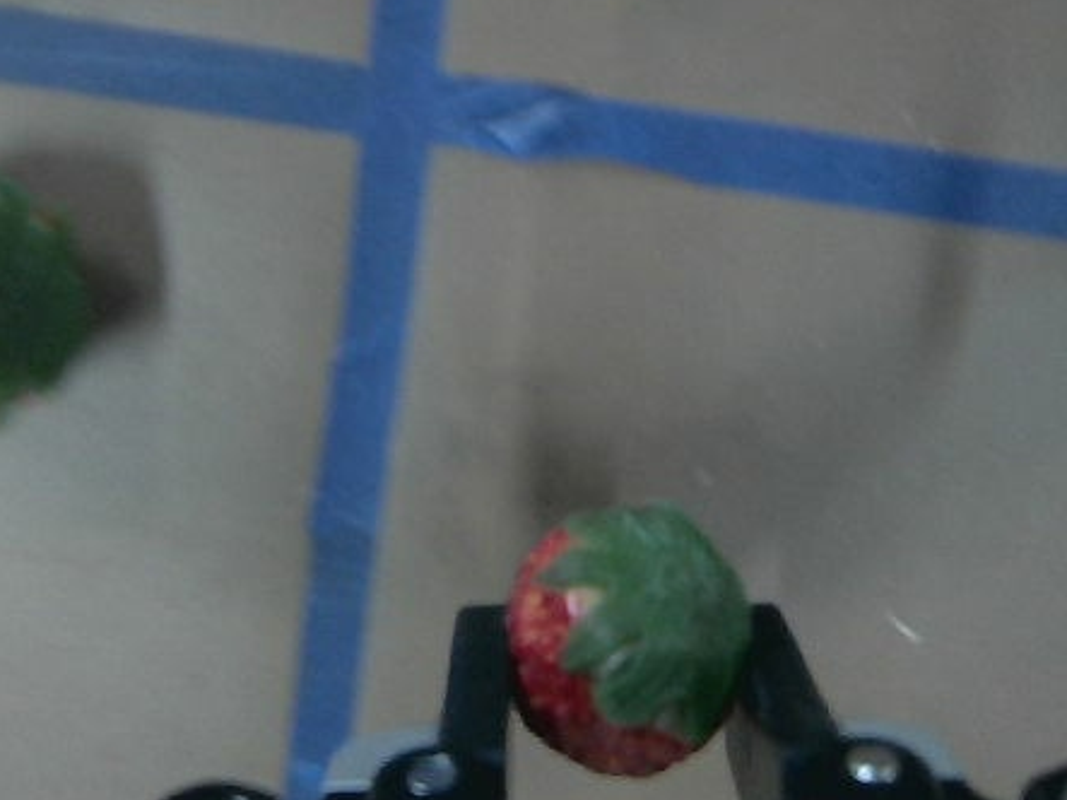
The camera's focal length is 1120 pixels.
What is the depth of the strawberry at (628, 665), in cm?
13.5
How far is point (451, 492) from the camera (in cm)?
18.1
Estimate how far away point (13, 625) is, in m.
0.182
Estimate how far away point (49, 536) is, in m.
0.180
